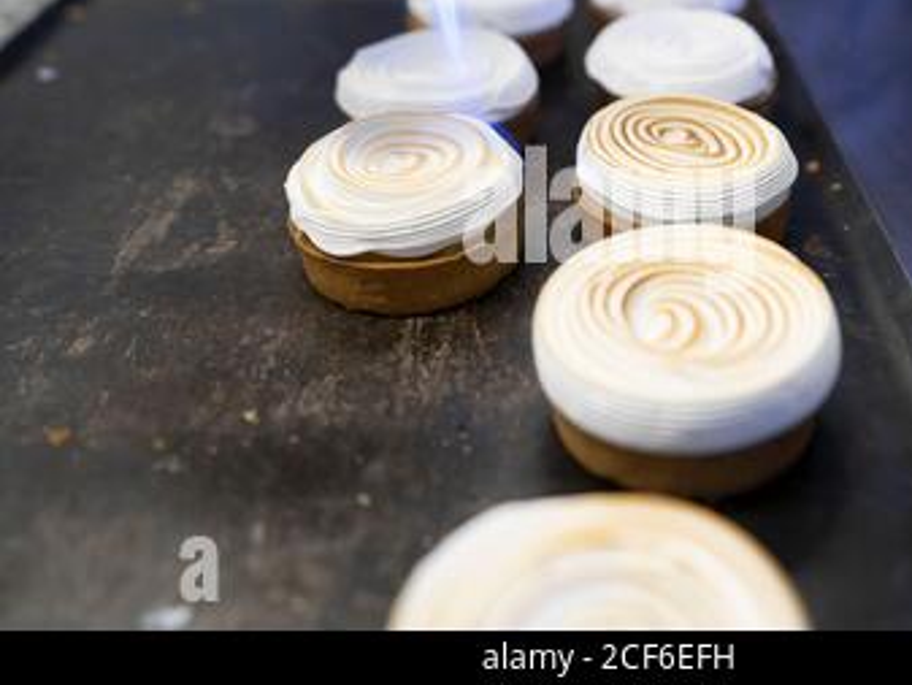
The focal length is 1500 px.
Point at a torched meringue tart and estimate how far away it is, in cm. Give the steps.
Pixel: (596, 569)
Edges: (412, 575), (786, 575)
Size in the image = 786 - 412 = 374 px
Physical size ≈ 9.0 cm
Distance from the camera = focal length * physical size / size in the image = 1500 * 9.0 / 374 = 36.1 cm
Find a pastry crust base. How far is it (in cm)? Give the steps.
Pixel: (683, 467)
Edges: (566, 450), (791, 464)
Size in the image = sqrt((791 - 566)^2 + (464 - 450)^2) = 225 px
Physical size ≈ 6.0 cm
Distance from the camera = focal length * physical size / size in the image = 1500 * 6.0 / 225 = 40.0 cm
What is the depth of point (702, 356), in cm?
40.4
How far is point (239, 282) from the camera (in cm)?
48.8
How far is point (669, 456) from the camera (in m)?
0.395
